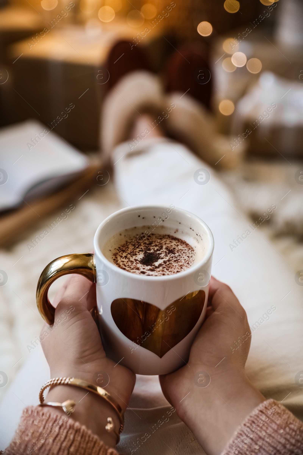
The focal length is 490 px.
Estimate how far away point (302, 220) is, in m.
0.59
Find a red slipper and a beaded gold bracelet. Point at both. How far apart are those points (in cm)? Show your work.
Red slipper: at (190, 73), depth ≈ 89.0 cm
Beaded gold bracelet: at (90, 389), depth ≈ 32.0 cm
Difference in the image plane ≈ 40.0 cm
Depth difference = 89.0 − 32.0 = 57.0 cm
Total distance = √(difference in the image plane² + depth difference²) = √(40.0² + 57.0²) = 69.6 cm
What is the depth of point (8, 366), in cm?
43.2
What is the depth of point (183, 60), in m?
0.90
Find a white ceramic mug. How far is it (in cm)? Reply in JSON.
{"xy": [141, 299], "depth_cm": 30.0}
